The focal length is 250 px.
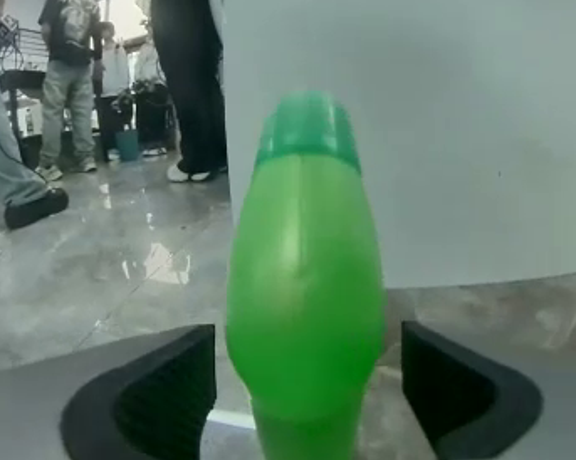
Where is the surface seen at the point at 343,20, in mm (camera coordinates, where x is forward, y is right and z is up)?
(226, 60, 237)

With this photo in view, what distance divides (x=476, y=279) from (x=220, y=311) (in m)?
0.384

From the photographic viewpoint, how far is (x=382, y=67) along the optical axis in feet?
0.796

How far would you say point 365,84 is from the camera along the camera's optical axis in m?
0.255

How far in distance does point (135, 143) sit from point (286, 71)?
2.625 m

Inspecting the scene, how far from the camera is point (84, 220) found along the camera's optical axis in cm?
70.1

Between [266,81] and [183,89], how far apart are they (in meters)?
0.907

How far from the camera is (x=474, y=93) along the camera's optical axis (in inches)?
9.21

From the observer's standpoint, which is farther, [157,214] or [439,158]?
[157,214]

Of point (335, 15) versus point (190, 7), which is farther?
point (190, 7)

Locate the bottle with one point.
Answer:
(304, 308)

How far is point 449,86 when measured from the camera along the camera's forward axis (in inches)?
9.34

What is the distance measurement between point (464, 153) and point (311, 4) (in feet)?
0.865

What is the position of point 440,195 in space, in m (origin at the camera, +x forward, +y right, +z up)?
(0.296, 0.200, 0.042)

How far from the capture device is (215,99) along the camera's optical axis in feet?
3.291

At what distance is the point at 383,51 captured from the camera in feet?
0.767

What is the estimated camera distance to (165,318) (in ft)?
1.069

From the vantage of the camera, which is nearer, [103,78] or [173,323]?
[173,323]
